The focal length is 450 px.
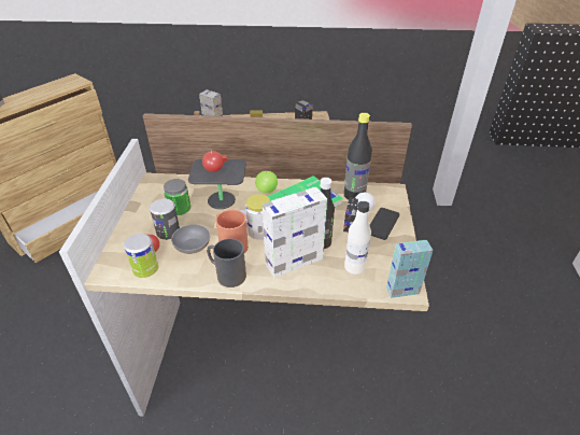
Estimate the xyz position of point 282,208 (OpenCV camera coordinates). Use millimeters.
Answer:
(-19, -23, 1141)

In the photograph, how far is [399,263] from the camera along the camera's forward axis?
1.119 metres

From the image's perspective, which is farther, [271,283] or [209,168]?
[209,168]

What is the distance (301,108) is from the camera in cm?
241.7

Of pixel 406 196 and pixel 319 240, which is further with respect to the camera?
pixel 406 196

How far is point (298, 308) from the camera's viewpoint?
2.149 metres

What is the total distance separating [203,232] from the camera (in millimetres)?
1375

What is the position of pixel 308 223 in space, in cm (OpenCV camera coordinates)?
(4.9, 1.6, 119.4)

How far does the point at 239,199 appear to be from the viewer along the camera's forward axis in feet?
5.037

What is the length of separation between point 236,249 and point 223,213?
12.8 centimetres

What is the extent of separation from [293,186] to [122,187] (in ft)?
1.869

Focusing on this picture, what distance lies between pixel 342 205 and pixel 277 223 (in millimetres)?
435

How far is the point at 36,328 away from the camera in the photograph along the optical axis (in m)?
2.053

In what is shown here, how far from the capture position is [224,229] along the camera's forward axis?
4.117ft

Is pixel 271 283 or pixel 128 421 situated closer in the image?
pixel 271 283

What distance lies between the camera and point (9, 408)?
176.0 centimetres

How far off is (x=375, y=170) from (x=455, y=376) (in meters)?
0.942
